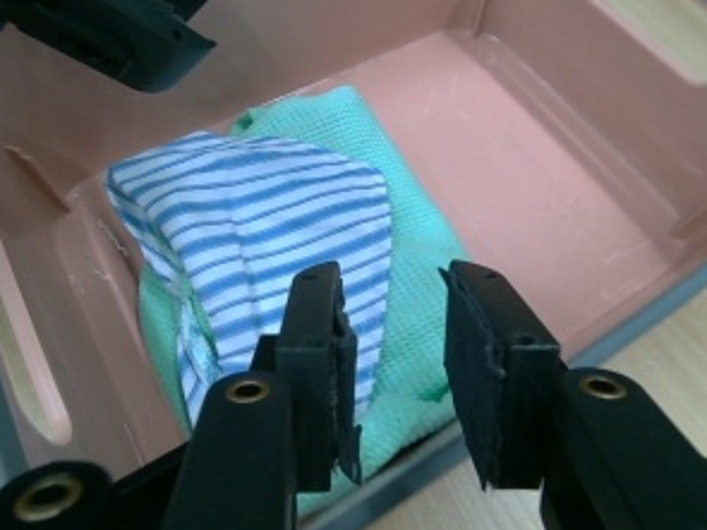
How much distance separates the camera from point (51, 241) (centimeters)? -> Somewhere near 21.7cm.
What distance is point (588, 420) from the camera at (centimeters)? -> Around 6.2cm.
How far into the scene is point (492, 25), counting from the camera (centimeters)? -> The camera is 28.5cm from point (492, 25).
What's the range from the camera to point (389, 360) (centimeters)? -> Close to 18.4cm.
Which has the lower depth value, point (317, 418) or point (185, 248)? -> Point (317, 418) is nearer.
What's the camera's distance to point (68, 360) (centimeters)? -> 16.9cm from the camera.
